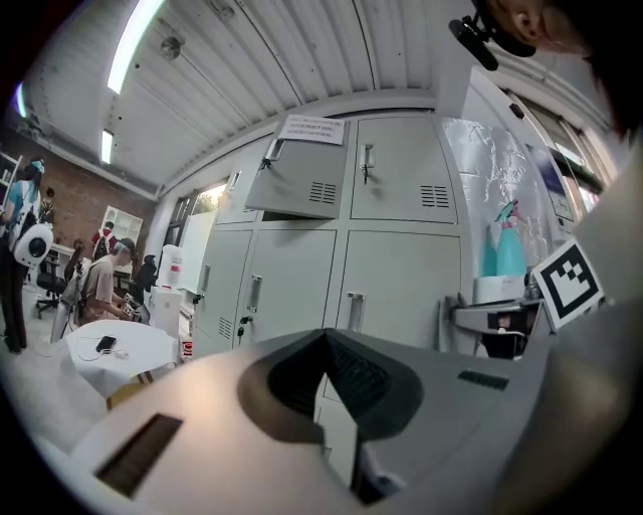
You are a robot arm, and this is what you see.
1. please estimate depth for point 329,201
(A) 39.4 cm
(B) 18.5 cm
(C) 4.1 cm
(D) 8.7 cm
(A)
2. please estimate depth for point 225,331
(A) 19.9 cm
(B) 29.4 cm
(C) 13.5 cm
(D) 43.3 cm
(D)
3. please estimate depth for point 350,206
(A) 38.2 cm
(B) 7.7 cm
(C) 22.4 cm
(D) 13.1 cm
(A)
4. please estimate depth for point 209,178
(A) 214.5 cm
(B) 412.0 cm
(A)
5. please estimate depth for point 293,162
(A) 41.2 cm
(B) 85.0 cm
(A)
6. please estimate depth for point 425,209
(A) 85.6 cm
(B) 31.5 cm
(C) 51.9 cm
(B)
